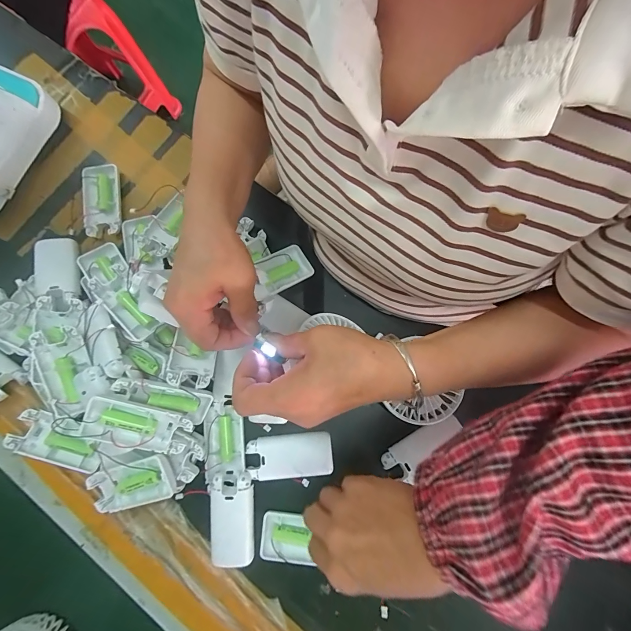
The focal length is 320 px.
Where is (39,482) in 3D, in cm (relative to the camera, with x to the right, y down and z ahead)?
(-29.5, 17.9, 34.4)

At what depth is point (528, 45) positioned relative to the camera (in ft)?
0.388

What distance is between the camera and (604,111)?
4.82 inches

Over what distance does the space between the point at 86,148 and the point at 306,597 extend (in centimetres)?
61.4

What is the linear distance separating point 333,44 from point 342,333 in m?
0.159

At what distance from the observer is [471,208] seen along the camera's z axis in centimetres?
18.0

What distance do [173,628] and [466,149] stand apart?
0.464 m

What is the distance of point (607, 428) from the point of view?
0.505ft

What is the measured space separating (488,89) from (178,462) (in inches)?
15.49

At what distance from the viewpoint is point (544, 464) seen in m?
0.158

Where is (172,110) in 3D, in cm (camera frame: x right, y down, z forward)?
(-60.1, -86.2, 134.9)

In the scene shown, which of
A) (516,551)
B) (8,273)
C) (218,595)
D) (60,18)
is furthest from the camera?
(60,18)

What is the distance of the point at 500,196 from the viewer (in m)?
0.170

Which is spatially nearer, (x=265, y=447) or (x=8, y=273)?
(x=265, y=447)

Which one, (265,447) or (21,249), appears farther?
(21,249)

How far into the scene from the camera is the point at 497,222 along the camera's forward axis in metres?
0.182

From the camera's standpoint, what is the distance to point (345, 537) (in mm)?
218

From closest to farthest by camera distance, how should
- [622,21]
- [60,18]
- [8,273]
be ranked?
[622,21] < [8,273] < [60,18]

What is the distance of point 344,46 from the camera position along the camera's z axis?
0.151m

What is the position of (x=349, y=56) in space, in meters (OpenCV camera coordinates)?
(0.016, -0.123, 0.153)

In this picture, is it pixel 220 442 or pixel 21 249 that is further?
pixel 21 249

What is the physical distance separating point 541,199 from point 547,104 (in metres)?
0.055

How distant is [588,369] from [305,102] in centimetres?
24.0
